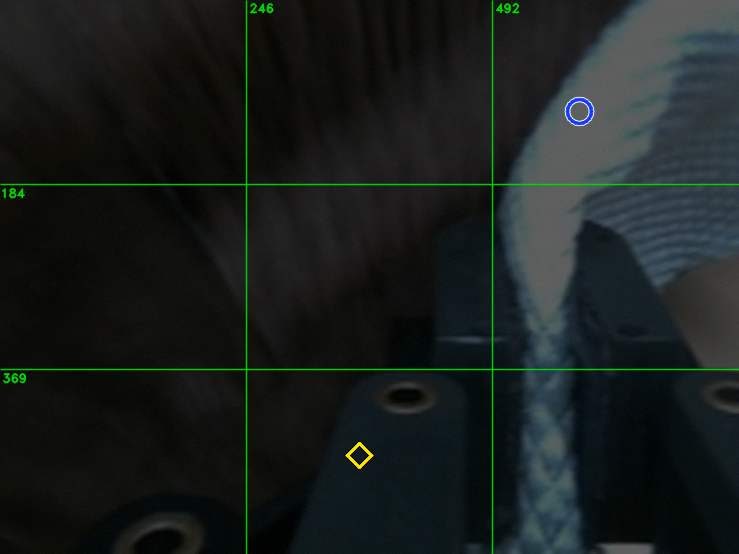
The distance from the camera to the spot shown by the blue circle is ninety-two millimetres.
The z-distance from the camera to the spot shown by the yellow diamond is sixty-four millimetres.
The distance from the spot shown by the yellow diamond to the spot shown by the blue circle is fifty-three millimetres.
